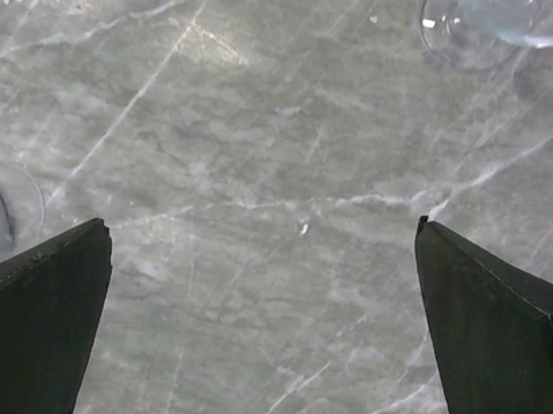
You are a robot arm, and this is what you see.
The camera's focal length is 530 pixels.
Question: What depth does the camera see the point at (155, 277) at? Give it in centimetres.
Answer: 40.3

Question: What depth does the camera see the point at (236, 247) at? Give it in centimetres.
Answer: 39.1

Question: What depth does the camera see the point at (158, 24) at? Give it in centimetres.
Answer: 37.4

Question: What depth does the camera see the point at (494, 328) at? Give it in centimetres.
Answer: 9.6

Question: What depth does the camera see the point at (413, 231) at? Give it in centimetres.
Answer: 37.1

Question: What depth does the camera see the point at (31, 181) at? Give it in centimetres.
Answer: 40.6

